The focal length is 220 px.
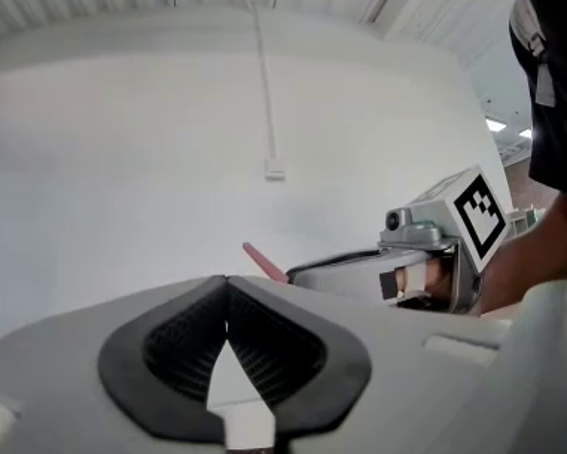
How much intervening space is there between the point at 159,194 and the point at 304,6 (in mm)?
1747

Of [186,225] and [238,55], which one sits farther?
[238,55]

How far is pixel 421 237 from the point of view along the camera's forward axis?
19.1cm

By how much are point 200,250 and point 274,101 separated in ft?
2.804

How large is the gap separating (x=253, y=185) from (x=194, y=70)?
763mm

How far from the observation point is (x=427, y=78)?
1518 mm

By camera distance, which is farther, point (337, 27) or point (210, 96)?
point (337, 27)

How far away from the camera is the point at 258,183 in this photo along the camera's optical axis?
101.1 centimetres

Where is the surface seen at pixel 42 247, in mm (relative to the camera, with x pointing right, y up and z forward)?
(-1083, -180, 692)

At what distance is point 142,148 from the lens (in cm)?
86.9

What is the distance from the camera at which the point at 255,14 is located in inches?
45.21

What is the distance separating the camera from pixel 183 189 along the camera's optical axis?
914 millimetres

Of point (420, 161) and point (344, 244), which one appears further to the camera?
point (420, 161)

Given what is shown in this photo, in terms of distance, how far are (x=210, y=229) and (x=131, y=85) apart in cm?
92.7

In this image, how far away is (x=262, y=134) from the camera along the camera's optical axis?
3.431 feet

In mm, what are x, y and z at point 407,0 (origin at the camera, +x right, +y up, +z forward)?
(1037, 1514, 1078)

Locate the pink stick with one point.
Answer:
[264,261]

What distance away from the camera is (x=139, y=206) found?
0.850 metres
